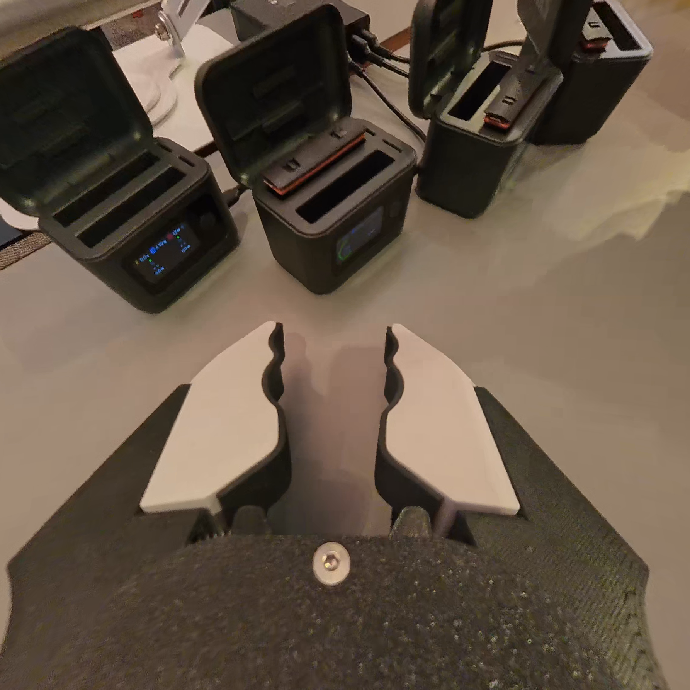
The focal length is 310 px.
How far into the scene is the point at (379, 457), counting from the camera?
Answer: The distance from the camera to the point at (379, 457) is 2.9 in.
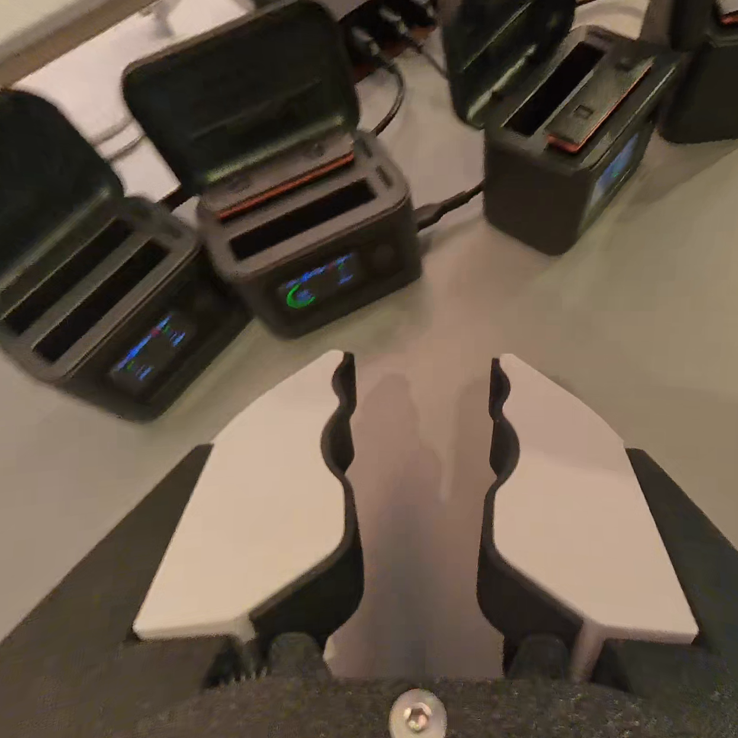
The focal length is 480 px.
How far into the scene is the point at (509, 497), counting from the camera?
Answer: The distance from the camera to the point at (509, 497) is 3.1 in.
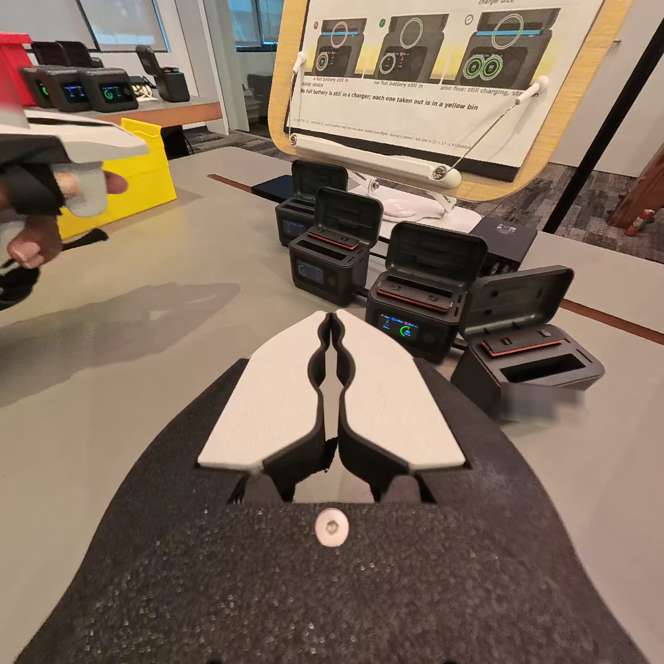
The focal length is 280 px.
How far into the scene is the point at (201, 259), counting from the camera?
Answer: The distance from the camera to the point at (201, 259) is 13.9 in.
